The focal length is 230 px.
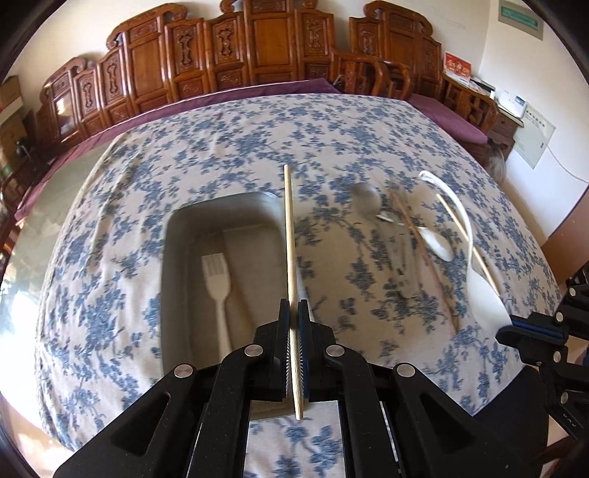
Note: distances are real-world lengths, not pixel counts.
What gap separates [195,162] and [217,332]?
304 mm

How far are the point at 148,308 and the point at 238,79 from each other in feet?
4.083

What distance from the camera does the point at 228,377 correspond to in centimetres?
6.4

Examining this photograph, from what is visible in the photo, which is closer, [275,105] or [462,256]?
[462,256]

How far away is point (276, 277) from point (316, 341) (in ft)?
0.505

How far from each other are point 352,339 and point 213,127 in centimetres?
50.4

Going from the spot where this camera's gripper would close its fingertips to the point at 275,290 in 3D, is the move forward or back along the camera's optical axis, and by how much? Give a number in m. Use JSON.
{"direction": "forward", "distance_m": 0.100}

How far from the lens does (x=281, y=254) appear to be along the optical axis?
9.95 inches

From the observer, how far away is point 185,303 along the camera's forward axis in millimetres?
212

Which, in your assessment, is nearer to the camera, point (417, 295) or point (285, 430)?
point (285, 430)

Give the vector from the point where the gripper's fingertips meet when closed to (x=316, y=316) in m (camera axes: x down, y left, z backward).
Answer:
(0.031, -0.022, -0.086)

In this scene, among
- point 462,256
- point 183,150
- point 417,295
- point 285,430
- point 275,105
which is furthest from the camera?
point 275,105

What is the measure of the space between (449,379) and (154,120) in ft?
4.260

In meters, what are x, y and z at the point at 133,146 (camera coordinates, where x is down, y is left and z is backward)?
(-0.263, 0.407, -0.424)

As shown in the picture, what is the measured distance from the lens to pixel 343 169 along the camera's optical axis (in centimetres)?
34.6

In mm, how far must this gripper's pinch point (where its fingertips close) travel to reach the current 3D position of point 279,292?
100

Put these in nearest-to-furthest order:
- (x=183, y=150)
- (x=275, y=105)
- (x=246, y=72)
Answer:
(x=183, y=150)
(x=275, y=105)
(x=246, y=72)

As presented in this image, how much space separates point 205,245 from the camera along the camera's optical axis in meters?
0.257

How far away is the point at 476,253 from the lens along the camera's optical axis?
0.254m

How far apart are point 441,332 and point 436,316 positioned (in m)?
0.020

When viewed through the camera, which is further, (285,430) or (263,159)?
(263,159)

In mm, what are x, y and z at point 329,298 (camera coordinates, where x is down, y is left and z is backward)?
(50, -36, -227)

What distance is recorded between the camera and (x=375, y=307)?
221 mm

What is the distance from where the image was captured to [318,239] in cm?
26.8

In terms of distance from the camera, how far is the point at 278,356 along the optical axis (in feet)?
0.258

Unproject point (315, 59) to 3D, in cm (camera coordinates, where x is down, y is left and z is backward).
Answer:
(-106.0, -11.7, -92.0)

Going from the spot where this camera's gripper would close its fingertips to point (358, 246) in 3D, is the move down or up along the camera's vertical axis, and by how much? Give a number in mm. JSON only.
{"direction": "up", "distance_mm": 39}
